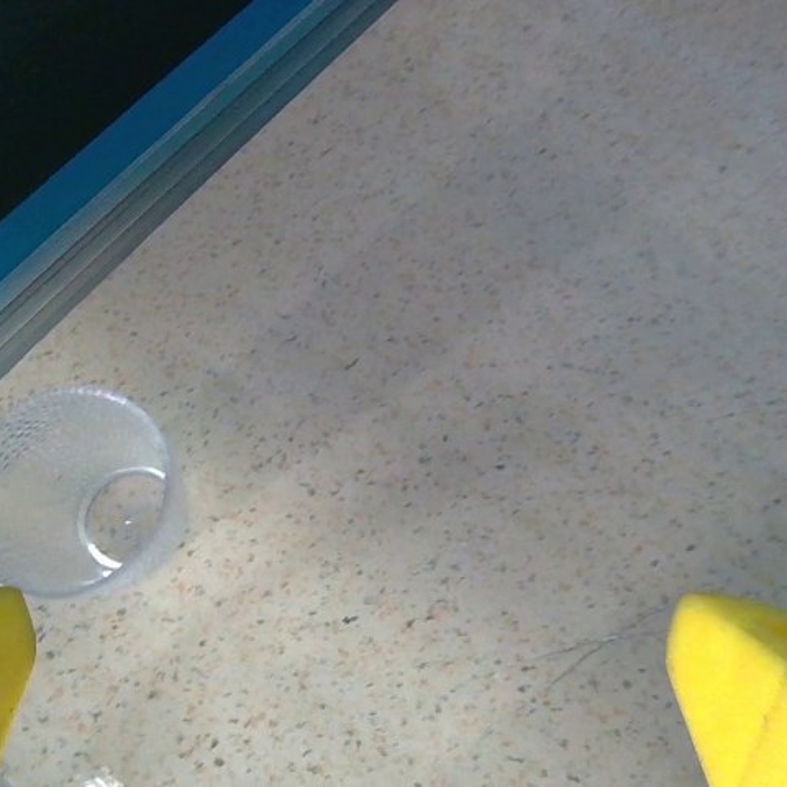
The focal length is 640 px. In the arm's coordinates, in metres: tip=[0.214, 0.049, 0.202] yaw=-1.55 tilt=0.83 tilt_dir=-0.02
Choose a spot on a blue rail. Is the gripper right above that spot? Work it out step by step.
Blue rail: at (141, 146)
Going straight down, the gripper lands at: (328, 628)
Gap right in the picture ~ -0.113 m
Gap up in the picture ~ 0.262 m
Picture right, in the arm's axes = (cos(yaw), sin(yaw)) = (cos(-1.55), sin(-1.55)) = (0.021, -1.000)
Picture up, in the arm's axes = (-sin(yaw), cos(yaw)) = (1.000, 0.021)
Move = gap right * picture right + gap up * picture up = -0.113 * (0.021, -1.000) + 0.262 * (1.000, 0.021) = (0.260, 0.119) m
Target = tip + move = (0.214, 0.049) + (0.260, 0.119) = (0.474, 0.168) m
Distance to move = sqrt(0.260**2 + 0.119**2) = 0.286 m
Lined up (within 0.02 m)? 0.286 >= 0.02, so no
